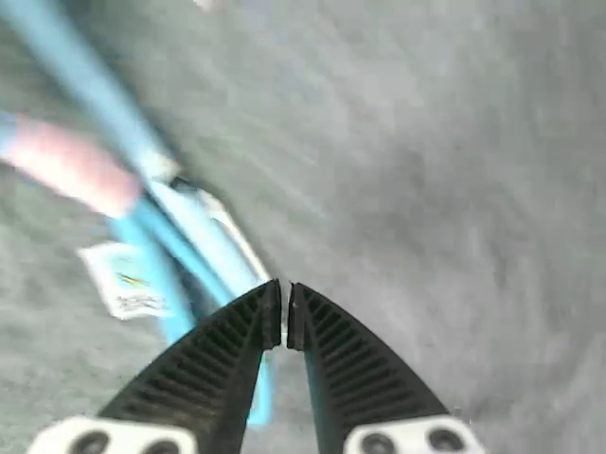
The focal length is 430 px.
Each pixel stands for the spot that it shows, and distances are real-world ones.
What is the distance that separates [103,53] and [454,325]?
0.503 feet

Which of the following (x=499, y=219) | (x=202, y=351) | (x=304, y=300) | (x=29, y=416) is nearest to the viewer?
(x=202, y=351)

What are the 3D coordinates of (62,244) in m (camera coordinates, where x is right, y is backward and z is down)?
(-0.088, -0.151, 0.006)

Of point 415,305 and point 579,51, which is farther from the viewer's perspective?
point 415,305

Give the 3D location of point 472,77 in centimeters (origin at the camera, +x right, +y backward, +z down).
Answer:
(5.1, -13.4, -4.7)

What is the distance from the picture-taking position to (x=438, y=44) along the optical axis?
0.428 ft

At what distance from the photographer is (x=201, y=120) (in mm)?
137

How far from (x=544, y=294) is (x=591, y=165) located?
4.9 centimetres

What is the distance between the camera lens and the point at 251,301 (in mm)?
122

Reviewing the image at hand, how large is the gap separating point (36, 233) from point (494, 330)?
0.172 meters

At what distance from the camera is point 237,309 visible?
117 mm

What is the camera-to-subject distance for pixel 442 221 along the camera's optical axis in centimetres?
15.1

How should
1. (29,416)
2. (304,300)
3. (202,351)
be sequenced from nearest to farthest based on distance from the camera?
(202,351) < (304,300) < (29,416)

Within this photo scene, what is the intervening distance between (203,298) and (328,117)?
8.0cm

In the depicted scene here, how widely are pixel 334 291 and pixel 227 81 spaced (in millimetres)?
82

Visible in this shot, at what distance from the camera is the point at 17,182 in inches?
5.63

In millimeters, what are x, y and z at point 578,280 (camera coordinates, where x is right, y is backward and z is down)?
(99, -159, 20)

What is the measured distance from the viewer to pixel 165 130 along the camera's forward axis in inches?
5.43

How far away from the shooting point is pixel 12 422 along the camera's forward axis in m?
0.178

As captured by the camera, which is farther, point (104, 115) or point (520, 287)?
point (520, 287)

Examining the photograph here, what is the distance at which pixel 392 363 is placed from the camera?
0.098 metres

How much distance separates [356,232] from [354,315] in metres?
0.034
